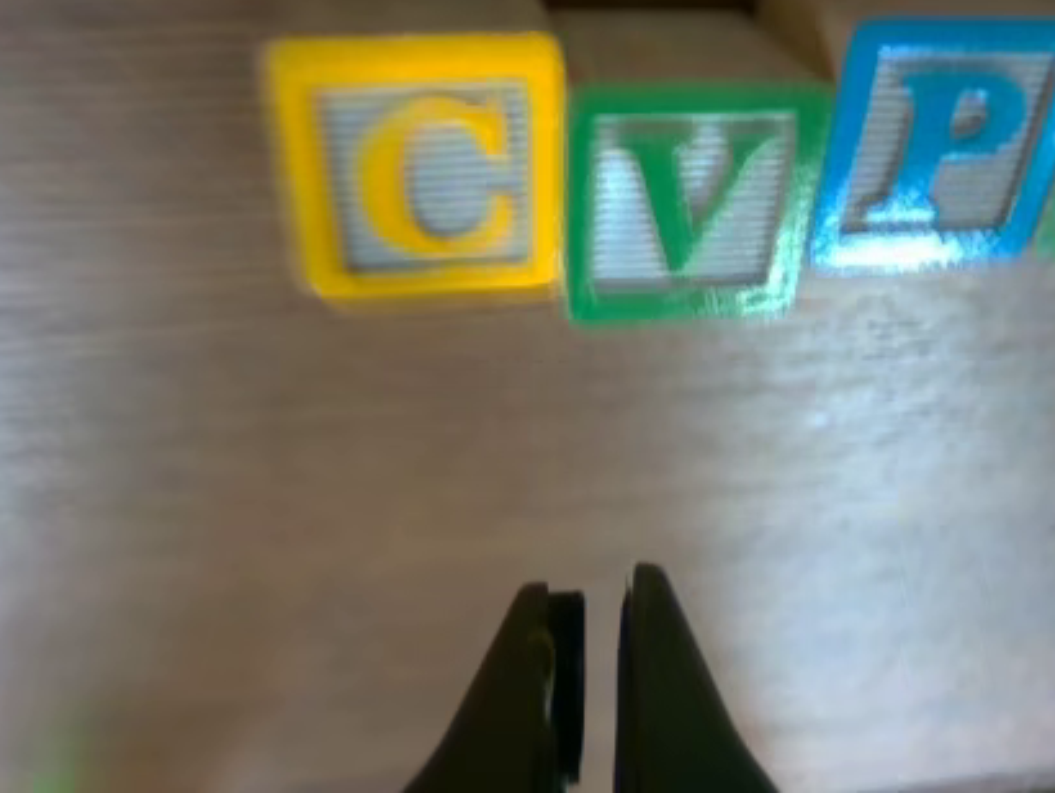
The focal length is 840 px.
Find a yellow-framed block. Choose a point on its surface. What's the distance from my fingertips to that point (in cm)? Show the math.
Where the fingertips would meet: at (560, 627), depth ≈ 9.5 cm
Yellow-framed block: at (320, 68), depth ≈ 8.4 cm
Ahead = object depth - fingertip depth = 8.4 - 9.5 = -1.1 cm
Right of the fingertips ≈ -2.4 cm
Down from the fingertips ≈ -6.0 cm
Straight-line distance = sqrt(ahead^2 + right^2 + down^2) = sqrt((-1.1)^2 + (-2.4)^2 + (-6.0)^2) = 6.6 cm
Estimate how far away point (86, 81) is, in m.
0.109
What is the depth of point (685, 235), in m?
0.098
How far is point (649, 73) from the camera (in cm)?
9.2
